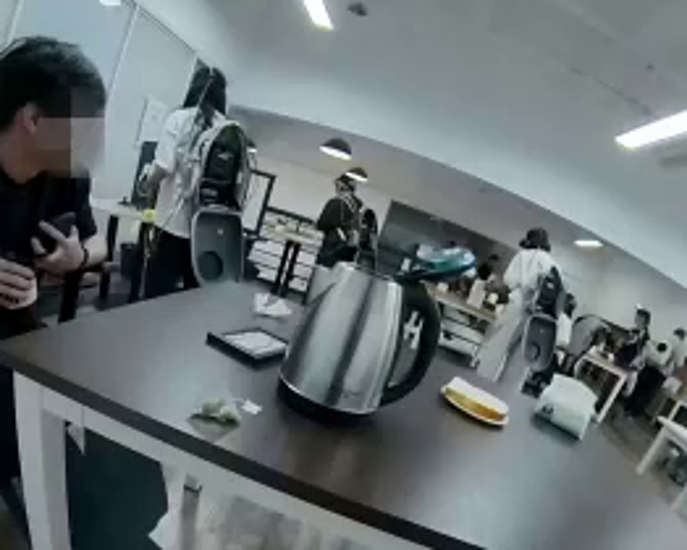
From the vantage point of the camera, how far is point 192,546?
986mm

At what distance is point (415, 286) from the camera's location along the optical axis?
551mm

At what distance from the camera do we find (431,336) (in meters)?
0.556

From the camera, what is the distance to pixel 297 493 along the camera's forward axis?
345 millimetres

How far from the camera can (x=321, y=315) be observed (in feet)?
1.686

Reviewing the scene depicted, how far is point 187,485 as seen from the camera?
49.49 inches

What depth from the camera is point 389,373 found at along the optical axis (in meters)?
0.516
